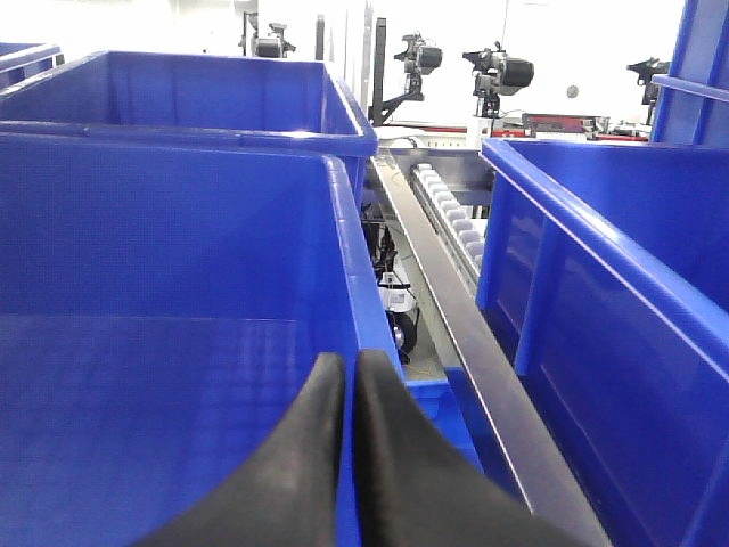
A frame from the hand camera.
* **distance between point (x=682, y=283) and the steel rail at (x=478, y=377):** 15.8 centimeters
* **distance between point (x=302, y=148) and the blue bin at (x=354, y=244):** 17.3 centimeters
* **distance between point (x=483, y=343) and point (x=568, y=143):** 21.6 centimeters
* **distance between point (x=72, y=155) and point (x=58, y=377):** 16.7 centimeters
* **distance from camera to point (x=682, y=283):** 27.1 centimeters
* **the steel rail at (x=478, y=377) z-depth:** 39.2 centimeters
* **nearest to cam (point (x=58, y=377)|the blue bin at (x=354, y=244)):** the blue bin at (x=354, y=244)
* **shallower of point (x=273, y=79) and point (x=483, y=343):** point (x=483, y=343)
